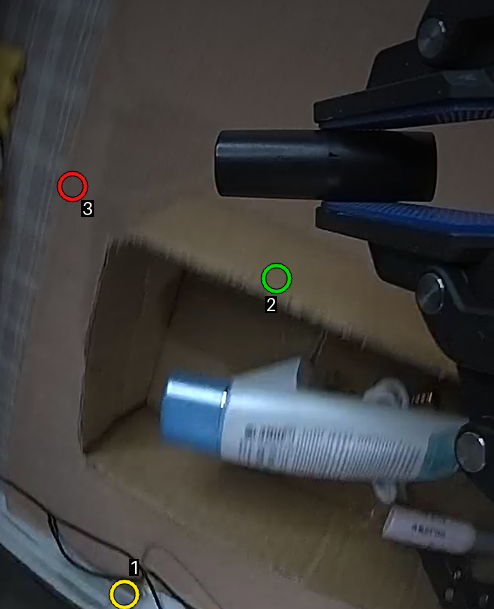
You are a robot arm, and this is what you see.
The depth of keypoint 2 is 19.4 centimeters.
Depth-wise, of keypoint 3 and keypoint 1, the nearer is keypoint 3.
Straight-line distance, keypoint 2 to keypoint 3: 15.8 centimeters.
